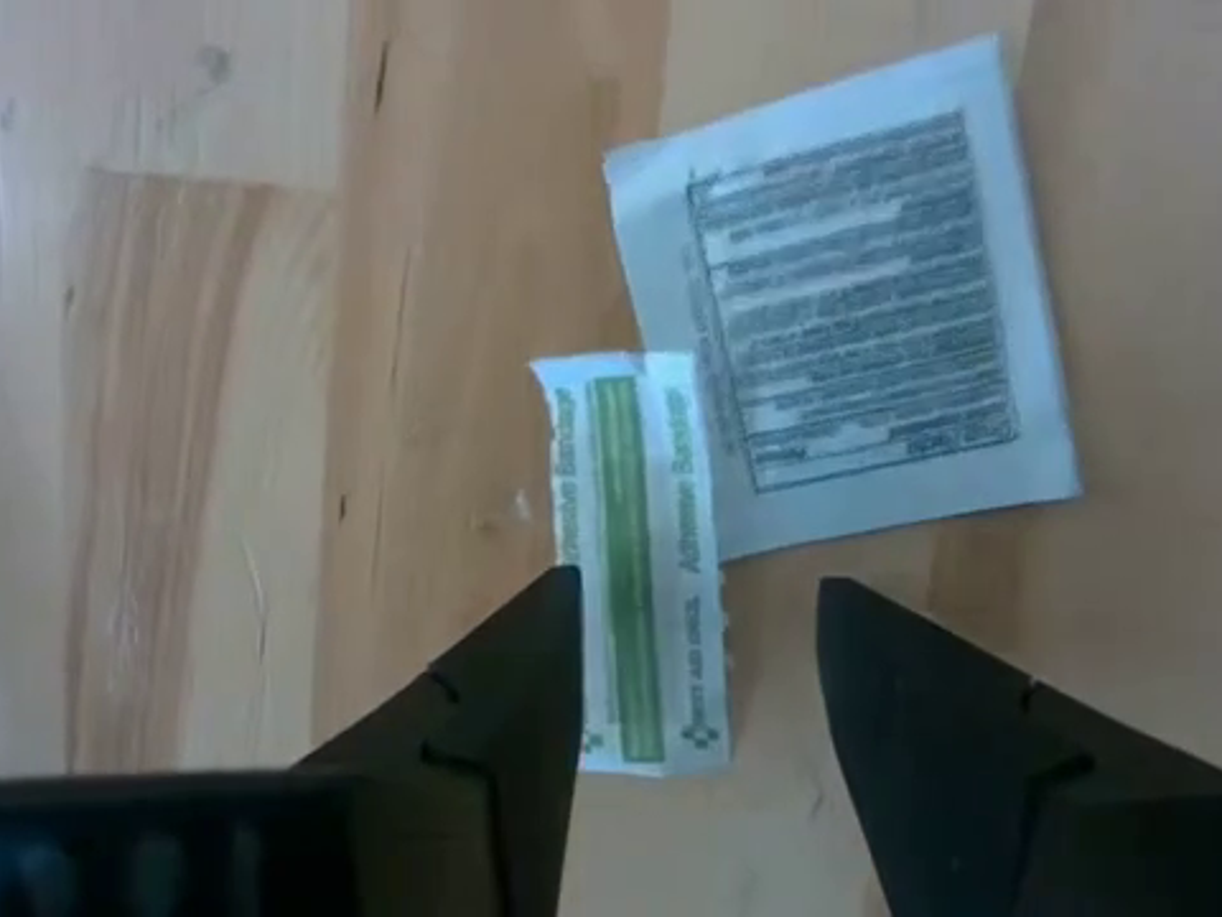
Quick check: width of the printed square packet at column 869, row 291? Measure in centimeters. ~5.0 cm.
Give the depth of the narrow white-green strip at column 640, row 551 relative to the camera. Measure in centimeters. ~11.4 cm.
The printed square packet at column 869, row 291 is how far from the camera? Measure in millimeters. ~104 mm.
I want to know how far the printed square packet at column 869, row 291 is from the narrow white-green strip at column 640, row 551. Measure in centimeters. ~4.6 cm.
